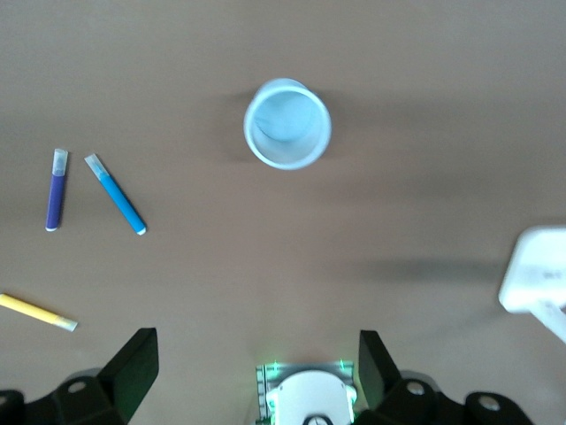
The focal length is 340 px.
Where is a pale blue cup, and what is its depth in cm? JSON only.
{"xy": [287, 126], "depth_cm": 45.6}
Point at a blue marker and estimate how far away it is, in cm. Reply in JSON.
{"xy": [93, 161], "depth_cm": 46.9}
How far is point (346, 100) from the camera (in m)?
0.45
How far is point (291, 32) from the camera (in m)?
0.41
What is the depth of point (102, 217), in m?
0.52
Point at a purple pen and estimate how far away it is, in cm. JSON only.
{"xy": [59, 157], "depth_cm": 46.3}
